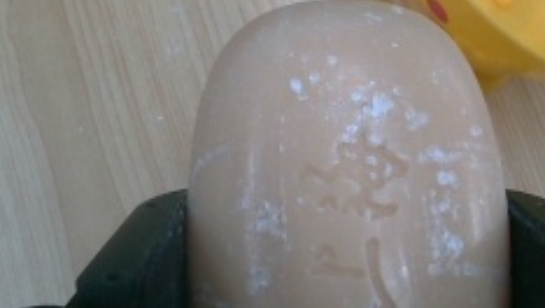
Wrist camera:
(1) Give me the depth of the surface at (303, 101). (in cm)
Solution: 8.1 centimeters or so.
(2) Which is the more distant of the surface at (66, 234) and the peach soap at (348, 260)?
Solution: Looks like the surface at (66, 234).
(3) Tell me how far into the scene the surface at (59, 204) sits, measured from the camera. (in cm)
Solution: Approximately 18.9 centimeters.
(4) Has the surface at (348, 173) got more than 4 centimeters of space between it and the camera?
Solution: yes
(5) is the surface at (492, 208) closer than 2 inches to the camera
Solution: no
